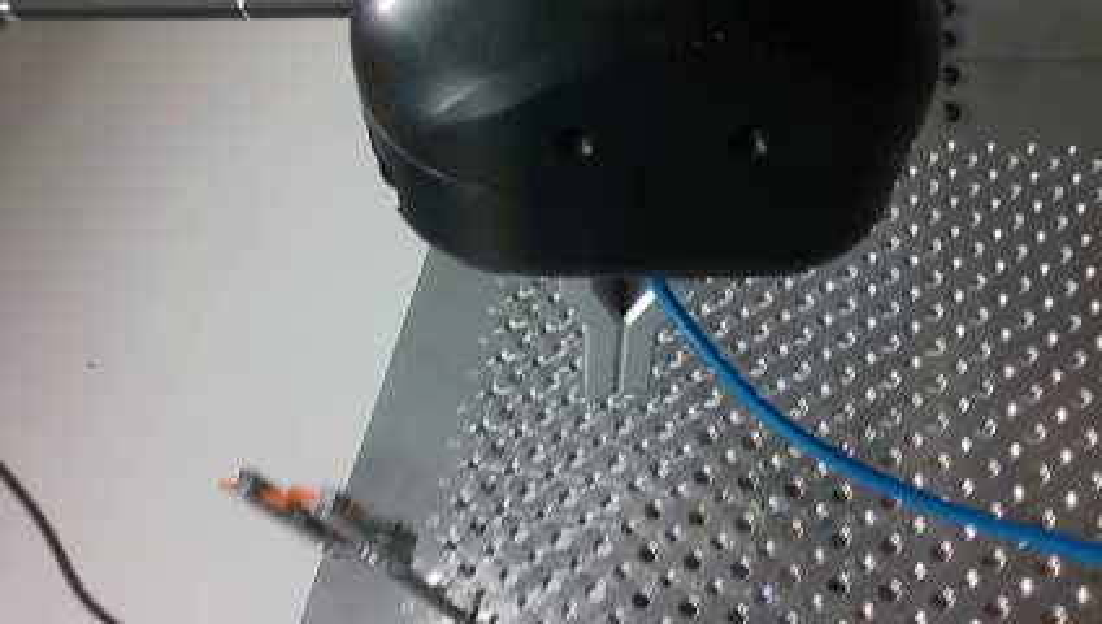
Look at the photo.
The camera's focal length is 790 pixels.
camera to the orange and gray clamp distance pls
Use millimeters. 213
